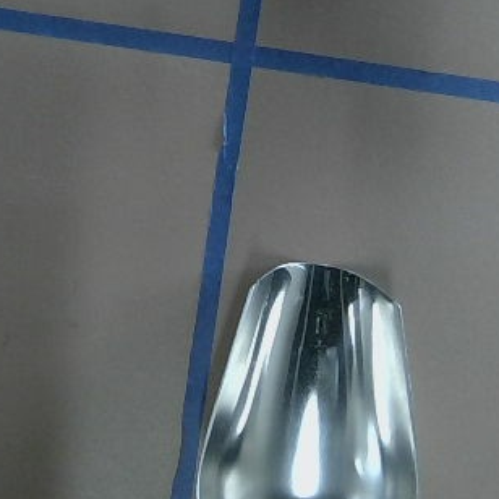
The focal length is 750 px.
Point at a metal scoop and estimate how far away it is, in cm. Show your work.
Position in the image: (307, 454)
Endpoints: (201, 447), (415, 447)
Apparent size = 415 - 201 = 214 px
True size ≈ 9.9 cm
Depth = focal length · true size / apparent size = 750 · 9.9 / 214 = 34.7 cm
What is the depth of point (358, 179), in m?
0.361
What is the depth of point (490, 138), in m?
0.364
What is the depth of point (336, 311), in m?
0.351
